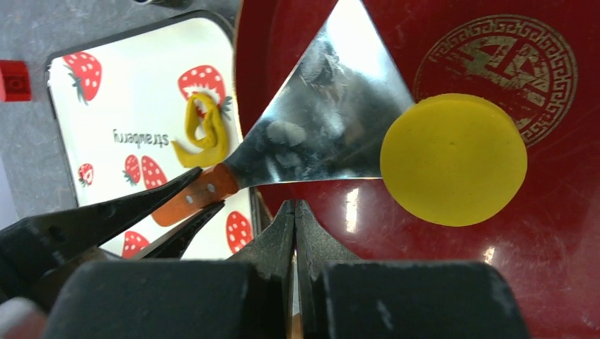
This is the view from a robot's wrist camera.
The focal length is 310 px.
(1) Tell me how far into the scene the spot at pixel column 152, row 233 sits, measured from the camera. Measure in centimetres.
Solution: Maybe 36.7 cm.
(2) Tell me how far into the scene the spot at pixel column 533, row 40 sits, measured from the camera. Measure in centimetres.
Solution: Maybe 13.9 cm.
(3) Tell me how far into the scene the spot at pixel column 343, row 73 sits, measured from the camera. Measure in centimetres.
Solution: Maybe 13.1 cm.
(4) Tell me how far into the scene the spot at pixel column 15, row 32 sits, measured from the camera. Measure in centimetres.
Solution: Maybe 45.8 cm.
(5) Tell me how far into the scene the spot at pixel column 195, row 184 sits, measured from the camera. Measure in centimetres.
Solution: Maybe 21.1 cm.
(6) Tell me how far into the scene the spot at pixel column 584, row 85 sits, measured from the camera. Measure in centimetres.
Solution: Maybe 13.3 cm.
